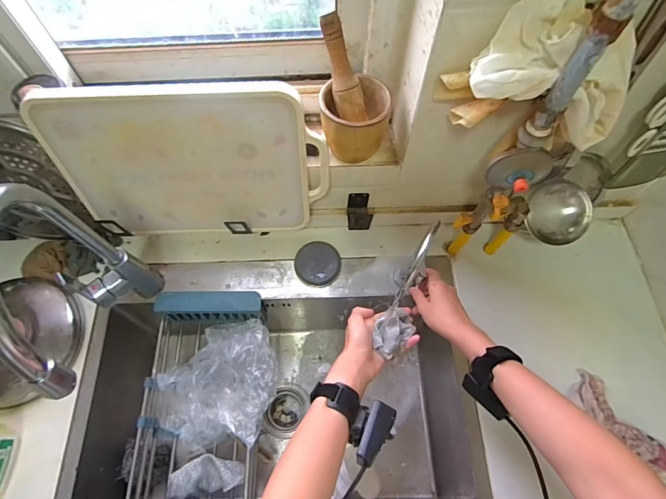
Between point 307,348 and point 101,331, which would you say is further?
point 307,348

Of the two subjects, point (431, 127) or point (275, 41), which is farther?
point (275, 41)

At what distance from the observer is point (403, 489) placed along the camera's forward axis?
0.730 m

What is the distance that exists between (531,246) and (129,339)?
82.1 cm

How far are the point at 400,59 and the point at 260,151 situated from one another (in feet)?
0.792

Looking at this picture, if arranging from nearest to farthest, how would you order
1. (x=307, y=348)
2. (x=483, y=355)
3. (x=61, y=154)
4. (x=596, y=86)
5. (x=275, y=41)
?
(x=596, y=86)
(x=483, y=355)
(x=61, y=154)
(x=275, y=41)
(x=307, y=348)

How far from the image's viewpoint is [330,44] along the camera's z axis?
1.716 feet

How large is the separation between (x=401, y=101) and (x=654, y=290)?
56.3cm

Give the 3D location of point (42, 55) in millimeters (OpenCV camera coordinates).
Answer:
(-424, -282, 556)

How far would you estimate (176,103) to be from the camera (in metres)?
0.488

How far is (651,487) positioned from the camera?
1.084 ft

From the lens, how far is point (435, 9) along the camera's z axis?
41.9 cm

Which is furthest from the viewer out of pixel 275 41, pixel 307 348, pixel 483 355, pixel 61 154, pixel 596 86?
pixel 307 348

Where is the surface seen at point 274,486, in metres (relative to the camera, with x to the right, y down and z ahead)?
(-0.053, 0.212, 0.334)

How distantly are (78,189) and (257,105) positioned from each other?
13.35 inches

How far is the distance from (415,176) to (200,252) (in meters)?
0.418

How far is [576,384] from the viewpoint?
0.630 meters

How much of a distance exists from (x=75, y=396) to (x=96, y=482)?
0.487ft

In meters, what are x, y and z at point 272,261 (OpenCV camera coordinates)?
(-0.116, 0.023, 0.727)

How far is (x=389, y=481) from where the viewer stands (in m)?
0.741

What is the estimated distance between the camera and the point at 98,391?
63.5 centimetres

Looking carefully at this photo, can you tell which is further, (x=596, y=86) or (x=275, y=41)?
(x=275, y=41)

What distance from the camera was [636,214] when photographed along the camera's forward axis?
0.739 metres
